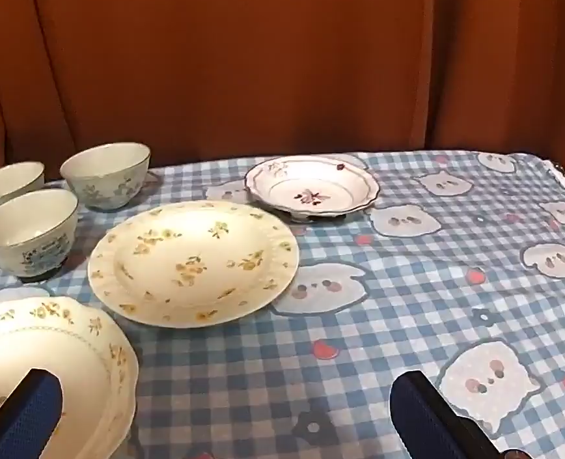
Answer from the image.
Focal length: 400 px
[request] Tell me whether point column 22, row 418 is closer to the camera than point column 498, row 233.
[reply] Yes.
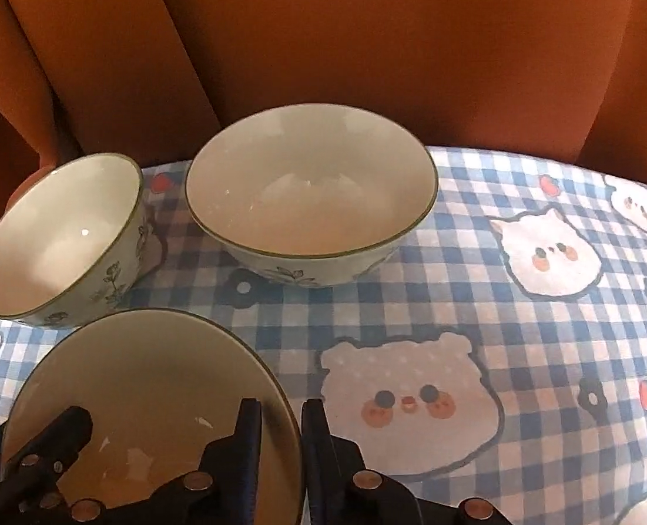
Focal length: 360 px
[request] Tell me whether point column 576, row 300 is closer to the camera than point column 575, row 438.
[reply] No.
